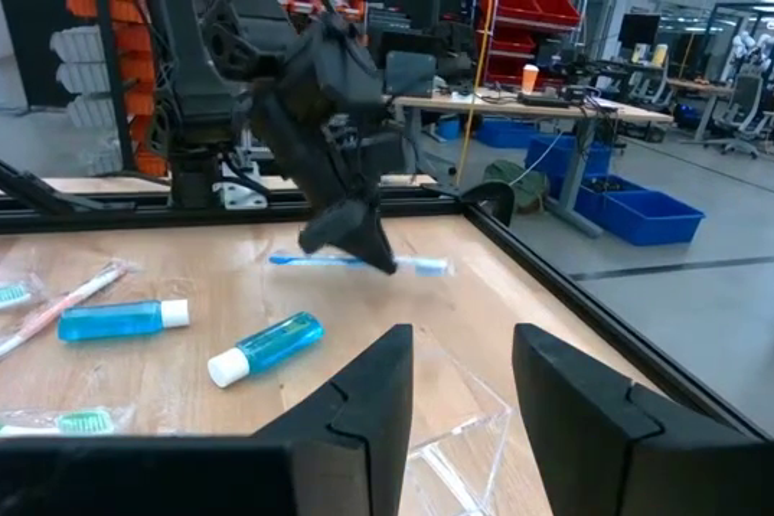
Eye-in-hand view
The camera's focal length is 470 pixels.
Vertical direction of the blue-bristled toothbrush at (425,265) from the white cap at (228,366) in the frame: up
In the image, the sideways direction away from the green-bristled toothbrush at (87,423) for the gripper is right.
Horizontal move in the image needed to bring the white cap at (228,366) to the blue-bristled toothbrush at (425,265): right.
With the blue-bristled toothbrush at (425,265) as reference, camera depth of the green-bristled toothbrush at (87,423): closer.
Compared with the white cap at (228,366), the blue-bristled toothbrush at (425,265) is, in distance from the camera, farther.
In this shot, the vertical image direction of the blue-bristled toothbrush at (425,265) with respect to the green-bristled toothbrush at (87,423) is up.
